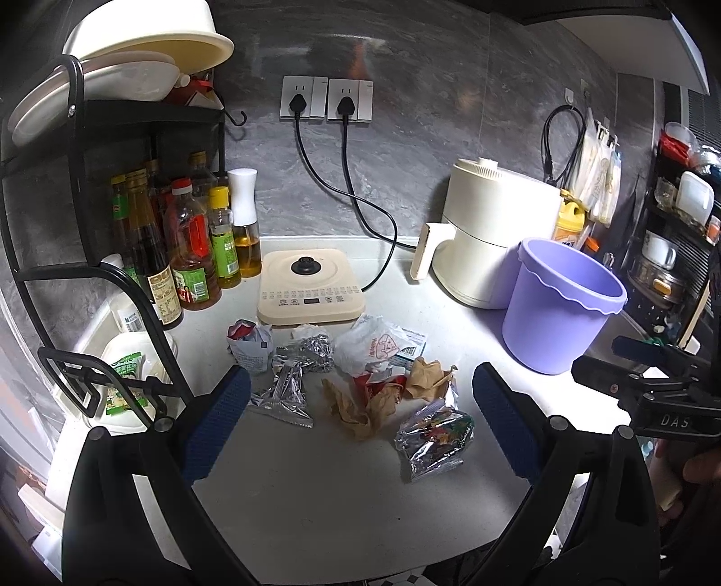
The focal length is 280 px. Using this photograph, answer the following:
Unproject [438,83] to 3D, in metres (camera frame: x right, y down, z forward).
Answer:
(0.166, -0.432, 0.446)

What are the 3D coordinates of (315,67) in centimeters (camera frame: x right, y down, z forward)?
(-8.3, -41.9, 39.6)

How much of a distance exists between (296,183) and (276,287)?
22.0 cm

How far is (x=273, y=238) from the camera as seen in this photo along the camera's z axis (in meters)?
0.570

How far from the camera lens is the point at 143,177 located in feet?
0.866

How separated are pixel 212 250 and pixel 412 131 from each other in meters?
0.450

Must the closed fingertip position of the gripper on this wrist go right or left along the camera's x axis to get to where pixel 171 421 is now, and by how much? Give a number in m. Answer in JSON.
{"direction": "left", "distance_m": 0.059}

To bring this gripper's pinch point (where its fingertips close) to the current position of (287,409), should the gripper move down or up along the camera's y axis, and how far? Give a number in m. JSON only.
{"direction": "down", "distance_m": 0.092}

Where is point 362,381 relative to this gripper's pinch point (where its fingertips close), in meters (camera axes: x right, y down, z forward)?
(0.003, 0.069, 0.174)

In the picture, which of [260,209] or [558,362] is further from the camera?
[260,209]

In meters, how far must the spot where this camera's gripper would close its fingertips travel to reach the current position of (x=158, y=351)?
0.172

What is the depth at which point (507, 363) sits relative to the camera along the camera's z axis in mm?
377

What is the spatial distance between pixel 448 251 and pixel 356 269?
0.193m

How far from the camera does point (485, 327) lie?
17.79 inches

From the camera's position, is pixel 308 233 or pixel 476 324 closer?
pixel 476 324

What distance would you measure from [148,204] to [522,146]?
0.786m

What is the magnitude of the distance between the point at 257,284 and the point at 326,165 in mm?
271

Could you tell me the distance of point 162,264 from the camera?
0.333m

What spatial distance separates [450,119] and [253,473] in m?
0.685

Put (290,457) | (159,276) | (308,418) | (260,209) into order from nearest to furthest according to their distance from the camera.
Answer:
(290,457)
(308,418)
(159,276)
(260,209)

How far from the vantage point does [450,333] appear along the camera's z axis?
0.430 metres

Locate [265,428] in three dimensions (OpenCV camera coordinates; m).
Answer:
(-0.102, 0.152, 0.263)

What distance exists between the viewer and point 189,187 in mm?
343

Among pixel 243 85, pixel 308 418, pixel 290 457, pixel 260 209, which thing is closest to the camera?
pixel 290 457

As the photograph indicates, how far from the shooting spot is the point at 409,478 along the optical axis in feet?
0.748

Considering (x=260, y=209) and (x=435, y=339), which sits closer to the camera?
(x=435, y=339)

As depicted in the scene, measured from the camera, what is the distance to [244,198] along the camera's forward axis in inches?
17.67
